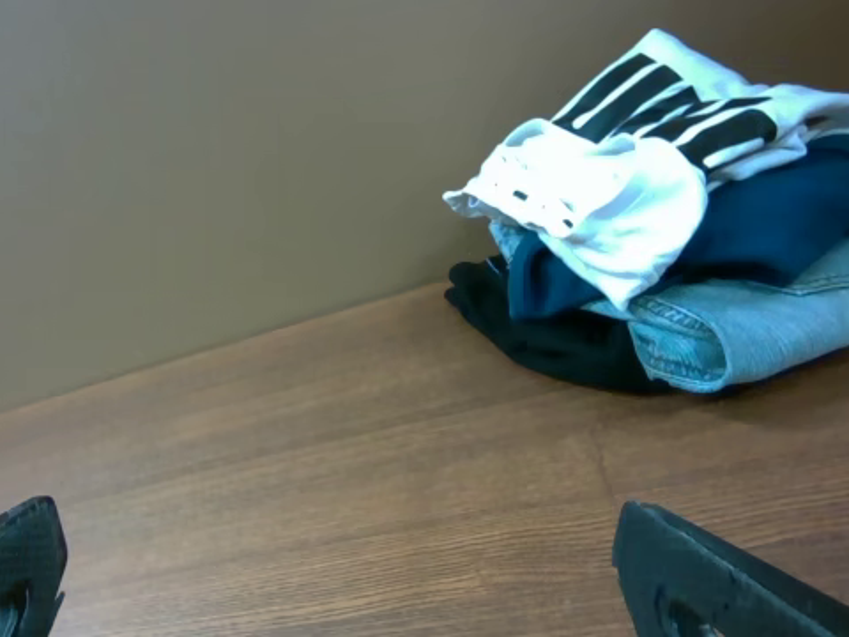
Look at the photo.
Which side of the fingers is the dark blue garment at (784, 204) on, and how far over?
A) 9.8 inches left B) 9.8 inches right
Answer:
B
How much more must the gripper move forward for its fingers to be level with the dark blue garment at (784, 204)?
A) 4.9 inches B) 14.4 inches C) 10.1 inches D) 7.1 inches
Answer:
C
